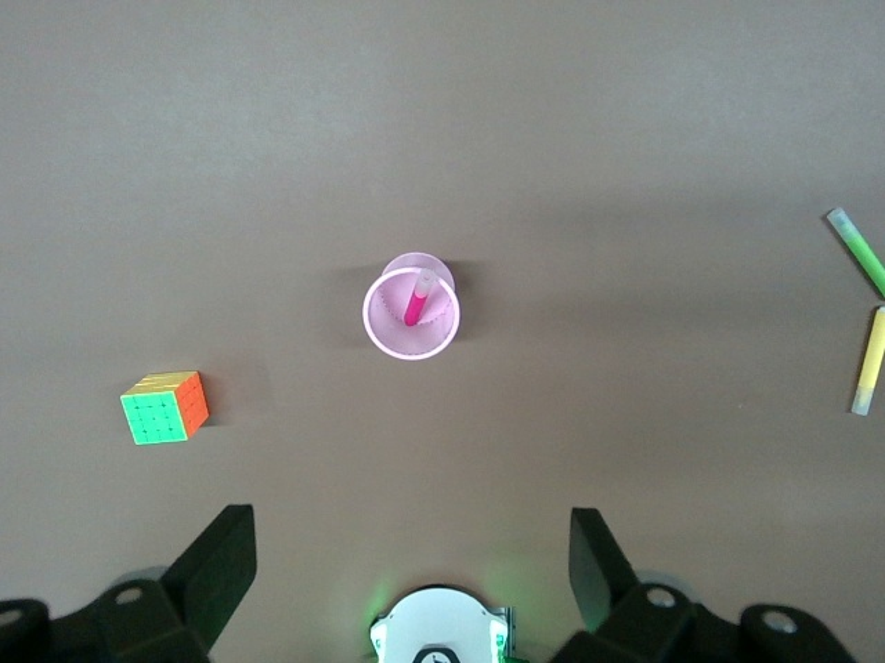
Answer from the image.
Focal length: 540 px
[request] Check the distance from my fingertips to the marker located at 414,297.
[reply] Approximately 0.380 m.
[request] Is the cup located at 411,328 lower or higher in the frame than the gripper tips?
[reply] Higher.
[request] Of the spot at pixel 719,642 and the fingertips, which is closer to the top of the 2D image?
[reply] The fingertips.
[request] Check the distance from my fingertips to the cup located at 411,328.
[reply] Approximately 0.427 m.
